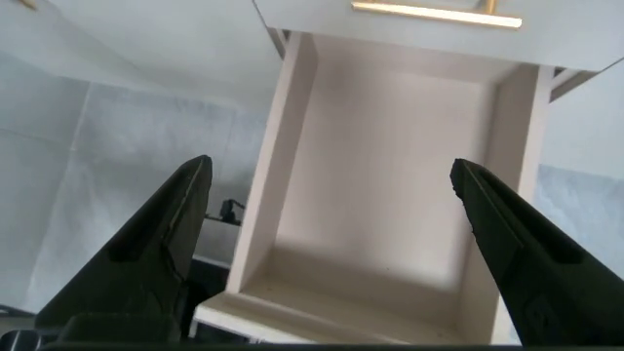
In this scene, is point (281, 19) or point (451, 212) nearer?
point (281, 19)

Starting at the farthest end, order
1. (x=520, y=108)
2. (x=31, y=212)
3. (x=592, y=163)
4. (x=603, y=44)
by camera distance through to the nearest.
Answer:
(x=31, y=212) → (x=592, y=163) → (x=520, y=108) → (x=603, y=44)

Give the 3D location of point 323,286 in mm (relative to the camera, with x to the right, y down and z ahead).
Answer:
(23, 192, 538)

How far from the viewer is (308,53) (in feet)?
1.716

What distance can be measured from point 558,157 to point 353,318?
563 mm

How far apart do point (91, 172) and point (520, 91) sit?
1228 millimetres

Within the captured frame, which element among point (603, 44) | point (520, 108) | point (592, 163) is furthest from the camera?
point (592, 163)

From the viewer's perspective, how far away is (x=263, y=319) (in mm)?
390

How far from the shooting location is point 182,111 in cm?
102.6

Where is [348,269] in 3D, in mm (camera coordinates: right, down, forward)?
(66, 163, 538)

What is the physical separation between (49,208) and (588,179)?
1.609 meters

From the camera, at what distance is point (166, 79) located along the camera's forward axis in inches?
29.14

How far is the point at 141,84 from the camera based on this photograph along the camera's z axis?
86.0 cm

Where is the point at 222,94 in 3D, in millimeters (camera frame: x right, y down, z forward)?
(-206, -188, 753)

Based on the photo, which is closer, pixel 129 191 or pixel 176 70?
pixel 176 70

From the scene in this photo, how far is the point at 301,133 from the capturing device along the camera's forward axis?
0.580 m

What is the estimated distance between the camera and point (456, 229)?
51.3 cm

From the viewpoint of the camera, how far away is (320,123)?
57.9 centimetres

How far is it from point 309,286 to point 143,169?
770 mm

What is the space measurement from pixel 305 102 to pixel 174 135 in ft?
2.078

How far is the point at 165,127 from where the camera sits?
3.400 ft

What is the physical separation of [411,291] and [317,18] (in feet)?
1.408

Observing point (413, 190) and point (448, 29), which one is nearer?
point (448, 29)
